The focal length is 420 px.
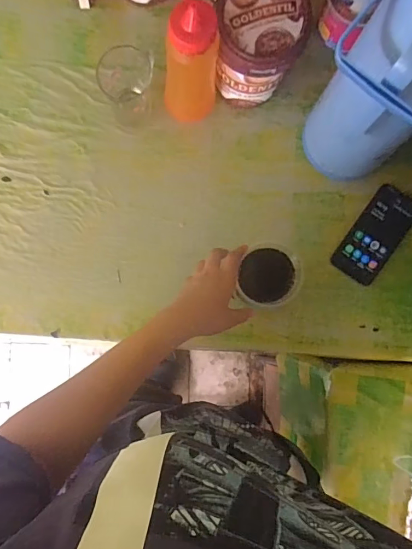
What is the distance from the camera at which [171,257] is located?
2.254 feet

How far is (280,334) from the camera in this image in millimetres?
670

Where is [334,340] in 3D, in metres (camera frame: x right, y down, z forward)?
(0.201, 0.108, 0.679)

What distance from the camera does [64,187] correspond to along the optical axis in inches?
27.39

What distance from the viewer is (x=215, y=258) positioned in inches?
20.74

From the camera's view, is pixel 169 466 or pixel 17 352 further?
pixel 17 352

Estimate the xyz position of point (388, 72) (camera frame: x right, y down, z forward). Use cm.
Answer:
(17.0, -18.8, 45.0)

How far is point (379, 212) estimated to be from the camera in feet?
2.35

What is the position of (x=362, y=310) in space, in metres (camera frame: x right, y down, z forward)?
(0.247, 0.061, 0.695)

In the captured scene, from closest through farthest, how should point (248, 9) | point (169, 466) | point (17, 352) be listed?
point (169, 466), point (248, 9), point (17, 352)

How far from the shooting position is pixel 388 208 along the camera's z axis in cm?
71.8

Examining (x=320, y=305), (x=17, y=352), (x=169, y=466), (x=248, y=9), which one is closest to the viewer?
(x=169, y=466)

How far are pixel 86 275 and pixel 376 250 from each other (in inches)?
18.27

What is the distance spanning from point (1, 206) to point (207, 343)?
408 mm

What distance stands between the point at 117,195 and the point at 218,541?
595 millimetres

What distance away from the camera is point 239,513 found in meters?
0.21

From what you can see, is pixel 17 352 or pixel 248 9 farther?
pixel 17 352

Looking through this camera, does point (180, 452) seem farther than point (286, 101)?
No

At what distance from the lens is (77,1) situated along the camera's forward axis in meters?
0.74

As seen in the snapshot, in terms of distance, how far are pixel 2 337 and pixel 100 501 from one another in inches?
54.71

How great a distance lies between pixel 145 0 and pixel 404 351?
71.2 centimetres

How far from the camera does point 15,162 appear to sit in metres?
0.70

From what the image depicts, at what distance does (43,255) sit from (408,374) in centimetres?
63.0
